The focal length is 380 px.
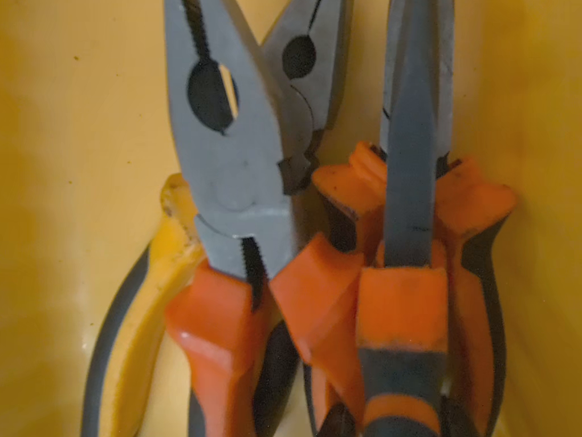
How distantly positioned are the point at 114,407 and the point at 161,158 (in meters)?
0.07

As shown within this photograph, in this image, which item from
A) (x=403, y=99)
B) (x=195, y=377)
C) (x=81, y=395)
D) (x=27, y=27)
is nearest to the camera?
(x=403, y=99)

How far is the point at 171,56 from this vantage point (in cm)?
8.7

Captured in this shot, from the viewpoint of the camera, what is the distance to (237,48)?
8.3cm

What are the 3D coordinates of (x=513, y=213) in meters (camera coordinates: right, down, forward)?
(0.056, -0.001, 0.087)

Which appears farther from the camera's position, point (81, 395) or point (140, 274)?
point (81, 395)

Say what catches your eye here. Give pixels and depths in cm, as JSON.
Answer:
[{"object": "long-nose pliers", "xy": [420, 77], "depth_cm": 7.2}]

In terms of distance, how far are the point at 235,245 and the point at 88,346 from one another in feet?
0.26

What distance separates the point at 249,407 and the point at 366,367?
4.2 centimetres

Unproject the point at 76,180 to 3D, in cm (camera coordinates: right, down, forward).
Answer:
(-6.2, -1.1, 13.1)

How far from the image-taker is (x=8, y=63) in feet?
0.39

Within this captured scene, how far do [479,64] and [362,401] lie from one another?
85 millimetres

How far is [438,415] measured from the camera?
0.07 m

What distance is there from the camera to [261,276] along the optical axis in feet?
0.32

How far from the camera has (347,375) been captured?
0.08 meters

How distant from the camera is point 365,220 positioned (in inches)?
3.47

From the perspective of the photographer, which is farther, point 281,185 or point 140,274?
point 140,274

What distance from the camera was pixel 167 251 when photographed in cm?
11.2
